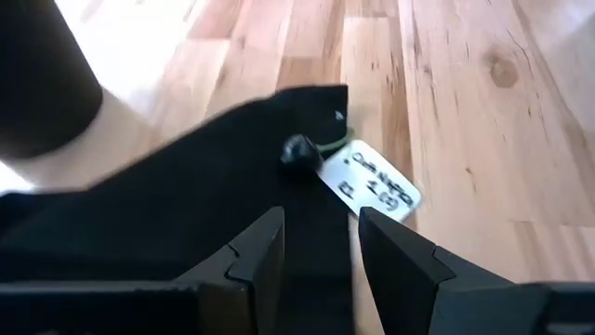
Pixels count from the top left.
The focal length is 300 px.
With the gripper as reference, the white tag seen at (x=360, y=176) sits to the right.
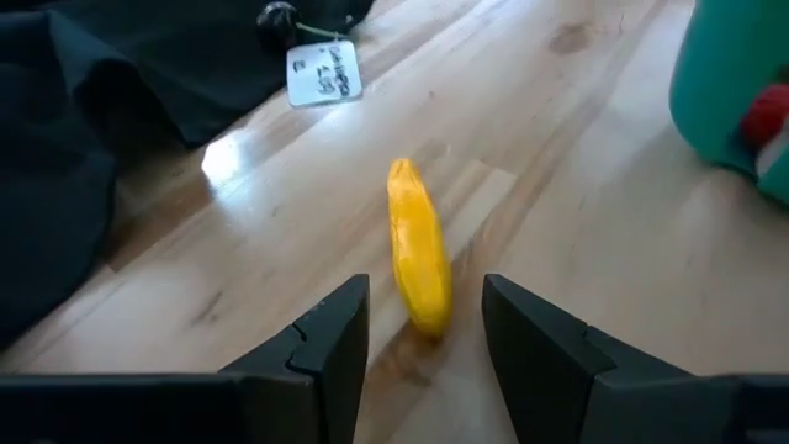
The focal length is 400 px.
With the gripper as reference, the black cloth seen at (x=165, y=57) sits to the left.
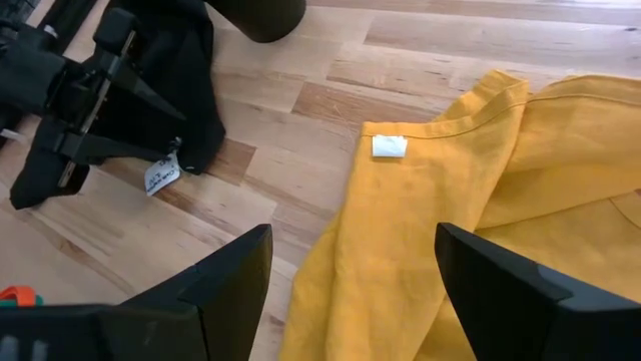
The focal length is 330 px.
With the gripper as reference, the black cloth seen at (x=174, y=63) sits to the left.
